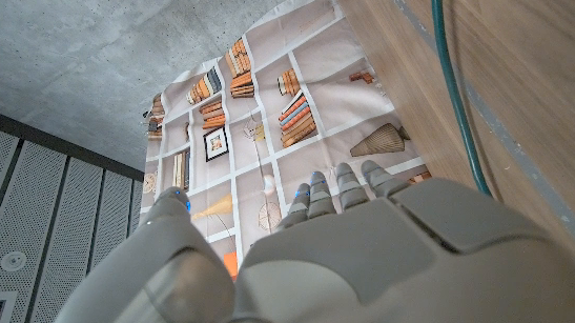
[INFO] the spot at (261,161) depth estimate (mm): 688
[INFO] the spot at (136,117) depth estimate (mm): 1250
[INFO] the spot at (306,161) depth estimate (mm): 628
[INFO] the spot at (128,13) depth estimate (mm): 862
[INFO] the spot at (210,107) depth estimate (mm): 892
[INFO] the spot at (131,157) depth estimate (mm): 1495
